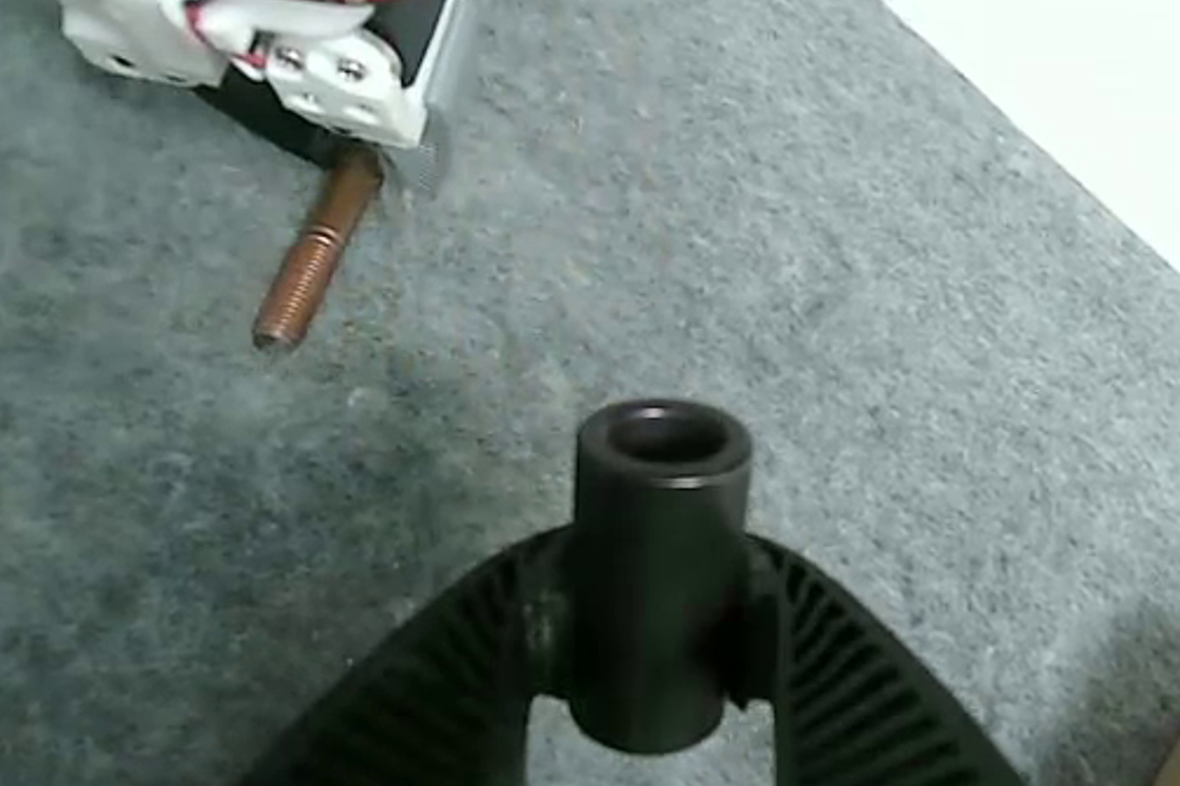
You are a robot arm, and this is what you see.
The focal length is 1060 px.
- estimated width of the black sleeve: 0.021 m
